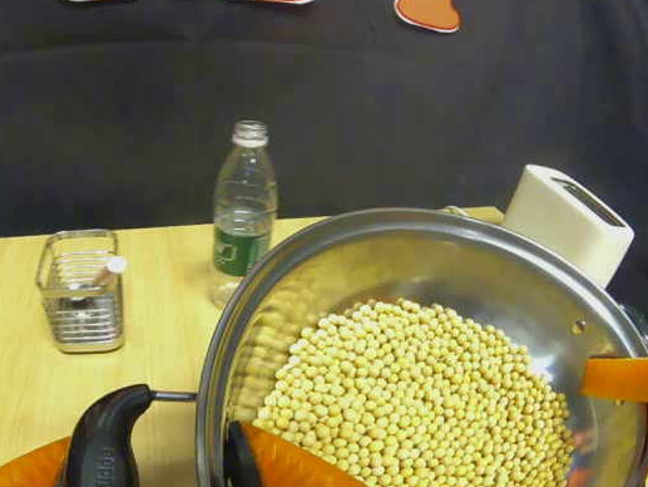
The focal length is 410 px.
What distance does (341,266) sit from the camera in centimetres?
20.4

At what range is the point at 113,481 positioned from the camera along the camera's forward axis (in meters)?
0.074

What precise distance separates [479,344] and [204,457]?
18.8 cm

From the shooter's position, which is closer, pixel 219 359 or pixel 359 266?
pixel 219 359

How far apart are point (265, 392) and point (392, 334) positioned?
0.085m

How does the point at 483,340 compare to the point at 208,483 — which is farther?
the point at 483,340

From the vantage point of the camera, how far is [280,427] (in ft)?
0.515

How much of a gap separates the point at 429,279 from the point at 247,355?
0.132 m

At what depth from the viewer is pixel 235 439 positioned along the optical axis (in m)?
0.108

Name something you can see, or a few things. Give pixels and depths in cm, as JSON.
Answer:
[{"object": "pot", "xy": [431, 385], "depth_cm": 20.0}]

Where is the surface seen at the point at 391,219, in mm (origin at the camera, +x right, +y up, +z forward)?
(37, 14, 213)

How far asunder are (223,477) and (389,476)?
9.7 cm

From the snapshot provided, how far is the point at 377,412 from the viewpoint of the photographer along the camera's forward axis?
0.178 metres

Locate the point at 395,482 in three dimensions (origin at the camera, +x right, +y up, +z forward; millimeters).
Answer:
(46, -118, 151)

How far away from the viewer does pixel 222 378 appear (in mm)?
120

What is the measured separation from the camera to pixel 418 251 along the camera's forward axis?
229mm

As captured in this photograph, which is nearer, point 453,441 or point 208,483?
point 208,483

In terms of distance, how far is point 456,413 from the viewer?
0.189m
